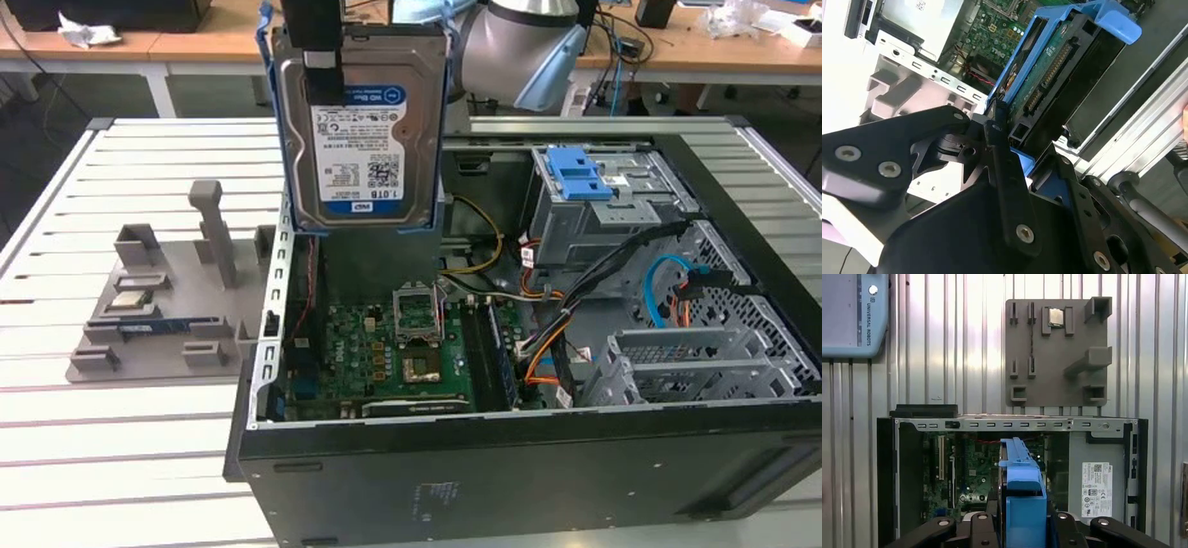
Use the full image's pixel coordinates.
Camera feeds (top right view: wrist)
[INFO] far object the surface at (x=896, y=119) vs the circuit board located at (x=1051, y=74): circuit board located at (x=1051, y=74)
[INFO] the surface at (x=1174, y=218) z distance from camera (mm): 1951
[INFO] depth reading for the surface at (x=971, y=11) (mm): 380
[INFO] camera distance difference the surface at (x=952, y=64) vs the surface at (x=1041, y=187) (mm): 222
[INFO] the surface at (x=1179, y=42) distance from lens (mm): 263
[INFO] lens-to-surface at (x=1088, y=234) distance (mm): 79
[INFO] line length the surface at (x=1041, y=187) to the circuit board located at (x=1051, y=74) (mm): 63
